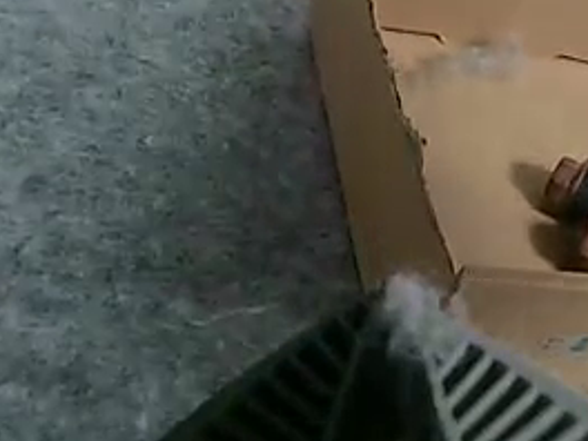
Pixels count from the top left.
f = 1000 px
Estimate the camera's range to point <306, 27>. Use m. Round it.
About 0.34 m
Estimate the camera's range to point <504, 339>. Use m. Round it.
About 0.24 m
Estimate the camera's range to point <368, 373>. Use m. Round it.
About 0.12 m
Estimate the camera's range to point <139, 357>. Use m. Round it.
About 0.24 m
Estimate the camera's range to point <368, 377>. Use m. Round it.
About 0.12 m
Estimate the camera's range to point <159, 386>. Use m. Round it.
About 0.24 m
